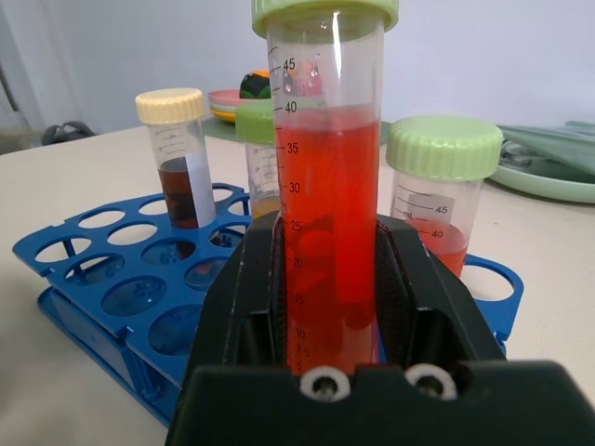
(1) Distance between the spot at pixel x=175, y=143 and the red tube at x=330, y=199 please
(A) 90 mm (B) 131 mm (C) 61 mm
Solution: B
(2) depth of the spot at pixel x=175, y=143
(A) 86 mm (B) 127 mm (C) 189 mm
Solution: C
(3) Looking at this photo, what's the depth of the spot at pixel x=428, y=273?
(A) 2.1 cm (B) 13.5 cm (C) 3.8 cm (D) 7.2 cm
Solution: D
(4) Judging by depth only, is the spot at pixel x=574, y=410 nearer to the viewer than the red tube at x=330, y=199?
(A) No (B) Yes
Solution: B
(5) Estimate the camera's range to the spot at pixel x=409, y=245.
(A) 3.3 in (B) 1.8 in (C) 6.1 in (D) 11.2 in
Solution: A
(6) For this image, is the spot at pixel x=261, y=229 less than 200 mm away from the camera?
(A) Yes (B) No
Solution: A
